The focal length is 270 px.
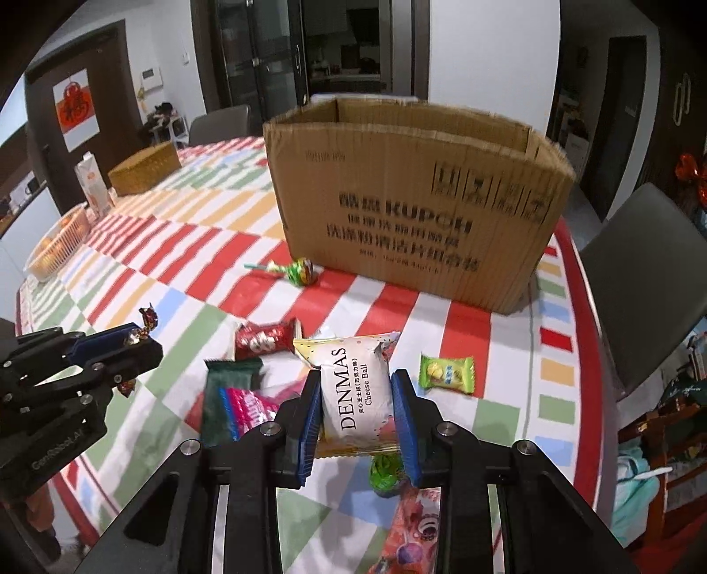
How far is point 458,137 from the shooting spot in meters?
0.24

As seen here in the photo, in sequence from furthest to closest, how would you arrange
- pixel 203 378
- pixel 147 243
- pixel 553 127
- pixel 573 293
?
1. pixel 553 127
2. pixel 147 243
3. pixel 573 293
4. pixel 203 378

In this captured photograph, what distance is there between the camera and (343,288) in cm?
25.8

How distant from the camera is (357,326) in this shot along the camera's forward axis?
23.1 cm

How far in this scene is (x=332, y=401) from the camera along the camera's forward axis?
0.340ft

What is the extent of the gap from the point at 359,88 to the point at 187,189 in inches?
124.59

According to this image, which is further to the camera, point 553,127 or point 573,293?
point 553,127

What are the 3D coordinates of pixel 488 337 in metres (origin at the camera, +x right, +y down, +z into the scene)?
(0.113, 0.029, 0.216)

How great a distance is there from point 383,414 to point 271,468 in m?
0.05

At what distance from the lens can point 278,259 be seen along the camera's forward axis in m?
0.29

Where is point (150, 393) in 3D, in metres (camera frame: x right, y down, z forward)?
(-0.189, 0.082, 0.187)

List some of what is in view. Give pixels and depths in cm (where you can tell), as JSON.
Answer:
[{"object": "green lollipop", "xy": [296, 270], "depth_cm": 24.8}, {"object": "woven basket", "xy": [144, 170], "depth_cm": 48.4}, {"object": "red packet", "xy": [263, 340], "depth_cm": 20.4}, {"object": "small green candy packet", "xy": [446, 373], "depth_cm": 18.4}, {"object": "open cardboard box", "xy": [416, 203], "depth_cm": 17.8}, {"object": "carton", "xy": [93, 186]}]

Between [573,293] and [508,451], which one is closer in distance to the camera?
[508,451]

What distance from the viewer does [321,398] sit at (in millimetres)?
105

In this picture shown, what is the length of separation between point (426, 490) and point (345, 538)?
61 millimetres

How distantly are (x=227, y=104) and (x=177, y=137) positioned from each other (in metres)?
0.49

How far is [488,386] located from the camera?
0.19 meters

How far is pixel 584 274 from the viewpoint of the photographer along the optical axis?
26.2 cm
